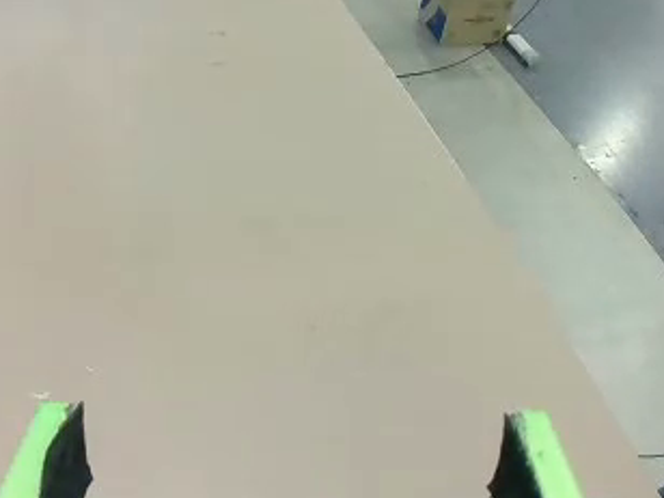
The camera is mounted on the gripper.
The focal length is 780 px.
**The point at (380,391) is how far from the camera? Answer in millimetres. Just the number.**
579

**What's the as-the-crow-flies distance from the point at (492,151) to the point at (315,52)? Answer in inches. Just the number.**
59.1

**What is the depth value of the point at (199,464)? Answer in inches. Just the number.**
20.3

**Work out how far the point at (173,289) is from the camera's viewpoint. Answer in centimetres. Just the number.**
61.3

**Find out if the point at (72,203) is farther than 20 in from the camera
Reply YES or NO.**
YES

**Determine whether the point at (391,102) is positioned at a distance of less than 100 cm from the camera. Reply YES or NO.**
YES

